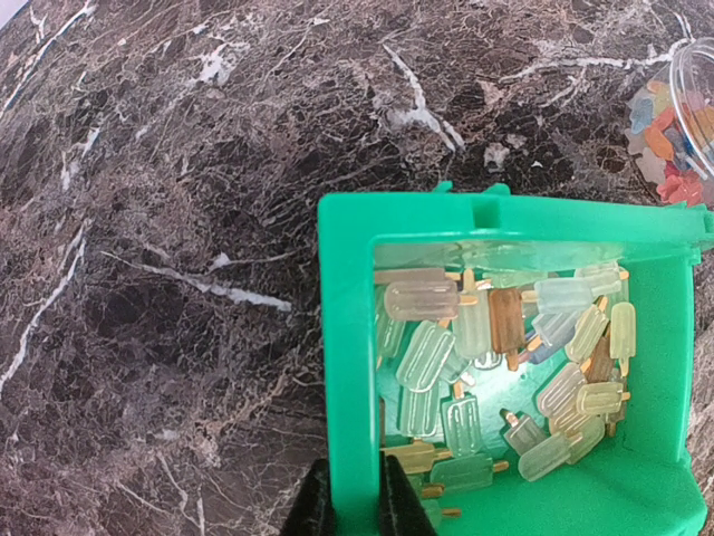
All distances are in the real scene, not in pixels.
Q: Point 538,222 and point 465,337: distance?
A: approximately 7.9 cm
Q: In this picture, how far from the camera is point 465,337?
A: approximately 14.6 cm
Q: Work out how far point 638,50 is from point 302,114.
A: approximately 22.1 cm
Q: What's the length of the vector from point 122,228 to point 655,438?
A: approximately 29.6 cm
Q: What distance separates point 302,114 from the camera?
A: approximately 18.2 cm
